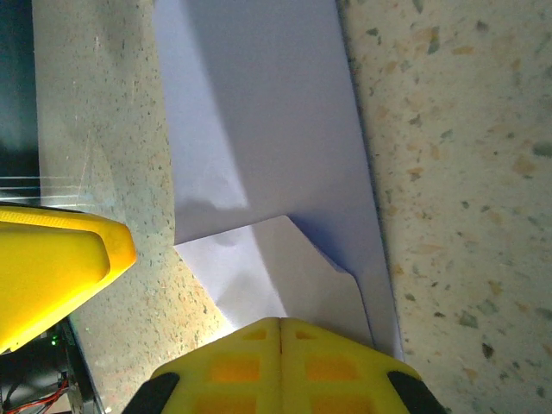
What vertical offset, in the gripper frame, lies between the paper located at (267, 146) and the gripper's approach axis? A rough figure will do.
Up by 4 cm
How far away along the pointing direction is the paper located at (267, 146) from the gripper fingertips? A rough figure will do.
3 cm
